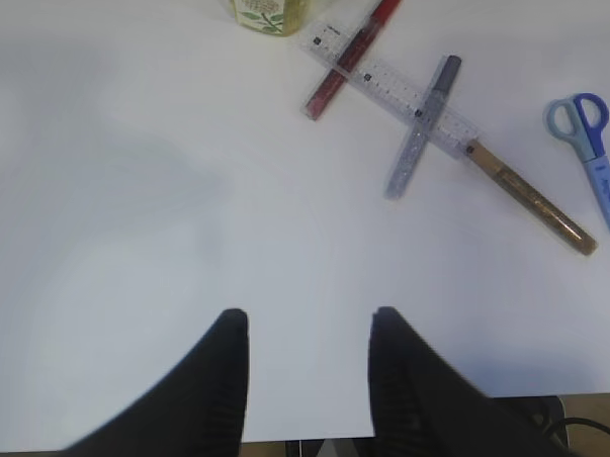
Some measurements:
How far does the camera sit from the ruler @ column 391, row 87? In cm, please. About 40.7 cm.
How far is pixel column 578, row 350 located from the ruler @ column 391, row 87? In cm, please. About 25.6 cm.
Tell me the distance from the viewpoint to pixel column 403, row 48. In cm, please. About 41.4 cm.
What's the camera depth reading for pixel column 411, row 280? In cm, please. About 39.8 cm.
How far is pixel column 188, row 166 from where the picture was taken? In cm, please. About 39.6 cm.
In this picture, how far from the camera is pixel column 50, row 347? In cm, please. About 37.9 cm.
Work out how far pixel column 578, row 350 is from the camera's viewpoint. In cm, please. About 40.1 cm.
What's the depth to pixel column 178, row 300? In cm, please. About 38.7 cm.
